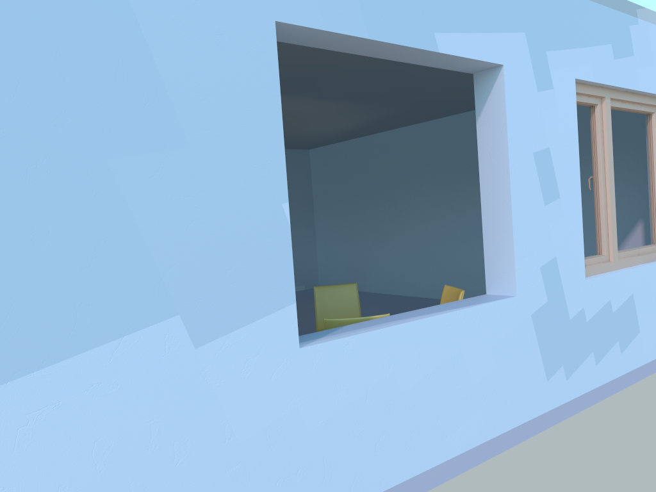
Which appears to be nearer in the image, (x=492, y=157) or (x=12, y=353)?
(x=12, y=353)

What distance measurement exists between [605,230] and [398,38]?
7.43 ft

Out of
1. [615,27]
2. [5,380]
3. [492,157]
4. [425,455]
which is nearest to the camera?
[5,380]

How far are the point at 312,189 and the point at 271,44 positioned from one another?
26.6ft

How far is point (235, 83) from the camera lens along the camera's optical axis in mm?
2057

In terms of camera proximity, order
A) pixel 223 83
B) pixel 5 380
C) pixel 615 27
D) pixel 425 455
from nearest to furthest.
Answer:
pixel 5 380 → pixel 223 83 → pixel 425 455 → pixel 615 27

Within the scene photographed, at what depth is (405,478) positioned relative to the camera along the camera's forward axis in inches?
102

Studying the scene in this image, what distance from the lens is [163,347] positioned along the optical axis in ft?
6.17

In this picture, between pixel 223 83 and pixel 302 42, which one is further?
pixel 302 42

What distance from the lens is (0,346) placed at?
62.6 inches

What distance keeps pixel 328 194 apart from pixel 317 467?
25.6 ft

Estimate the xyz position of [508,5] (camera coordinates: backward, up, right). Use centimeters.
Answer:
(-311, 132, 99)

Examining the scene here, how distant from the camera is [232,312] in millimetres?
2042

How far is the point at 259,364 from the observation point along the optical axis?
2.11 meters

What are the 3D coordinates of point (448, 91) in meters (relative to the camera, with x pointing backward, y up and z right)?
(-6.13, 1.67, 1.30)

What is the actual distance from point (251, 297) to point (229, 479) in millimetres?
651

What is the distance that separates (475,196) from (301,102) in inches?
104

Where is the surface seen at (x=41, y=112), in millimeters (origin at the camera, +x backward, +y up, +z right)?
(-1658, 390, -837)

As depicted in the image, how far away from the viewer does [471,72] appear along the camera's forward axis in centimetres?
319

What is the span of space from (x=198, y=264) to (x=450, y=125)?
634 centimetres

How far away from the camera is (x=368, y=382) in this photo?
2.45m

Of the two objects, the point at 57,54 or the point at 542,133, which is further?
the point at 542,133

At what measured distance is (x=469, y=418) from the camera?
2872 millimetres
